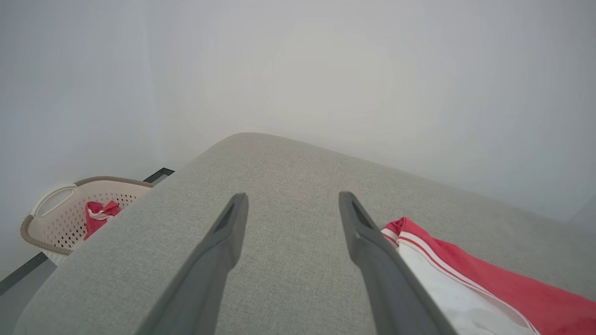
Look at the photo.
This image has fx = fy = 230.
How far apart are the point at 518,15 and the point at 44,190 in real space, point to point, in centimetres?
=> approx 107.3 cm
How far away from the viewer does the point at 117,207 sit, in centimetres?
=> Looks like 67.4 cm.
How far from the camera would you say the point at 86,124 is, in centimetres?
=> I'd say 58.6 cm.
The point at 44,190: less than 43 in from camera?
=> Yes.
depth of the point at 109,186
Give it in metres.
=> Estimated at 0.680 m.
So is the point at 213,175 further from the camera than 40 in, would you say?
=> No.
